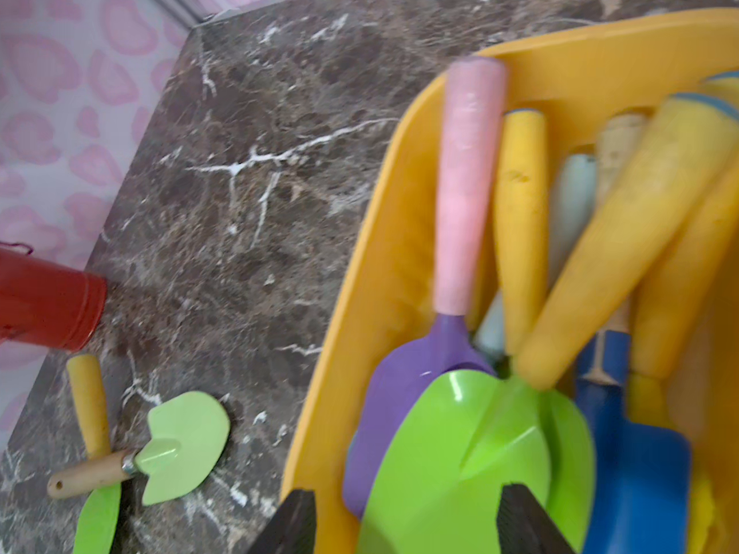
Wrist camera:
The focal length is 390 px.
From the viewpoint of this shot, is the purple shovel at [407, 376] under 81mm away?
No
does the blue shovel at [633, 471] exceed 200mm in distance from the camera
No
I want to know how far the narrow green shovel at [95, 531] is from the camera.
340mm
Which is further into the scene, pixel [684, 411] or pixel [419, 73]?
Pixel [419, 73]
What's the camera depth reading for pixel [418, 470]?
172mm
farther from camera: pixel [263, 237] than pixel [619, 478]?
Yes
Please tell me whether pixel [730, 367] or pixel [12, 256] is farther from the camera.
Pixel [12, 256]
